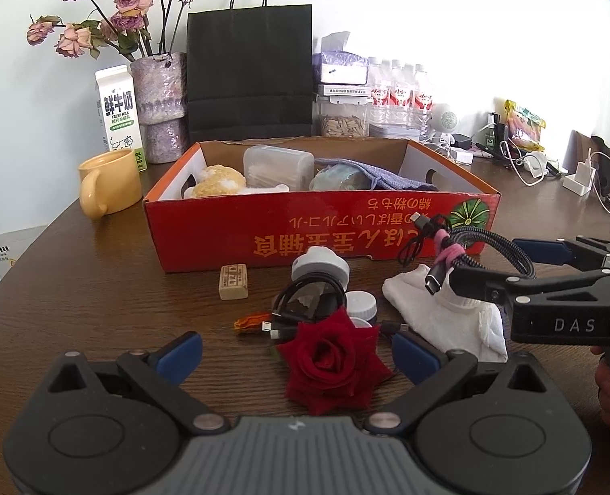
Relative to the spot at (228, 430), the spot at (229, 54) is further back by 17.2 inches.
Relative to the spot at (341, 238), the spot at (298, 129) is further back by 13.1 inches.
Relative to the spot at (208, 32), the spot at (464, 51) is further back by 5.9 inches.
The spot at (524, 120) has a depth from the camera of 27.5 inches.
